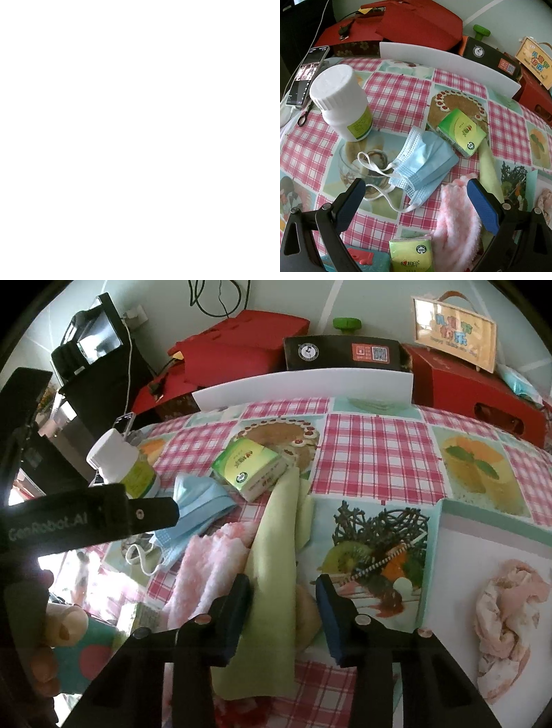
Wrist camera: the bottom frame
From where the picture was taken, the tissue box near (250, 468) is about 175 millimeters away.
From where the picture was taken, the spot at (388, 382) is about 244 millimeters away.
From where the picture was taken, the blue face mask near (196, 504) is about 176 millimeters away.
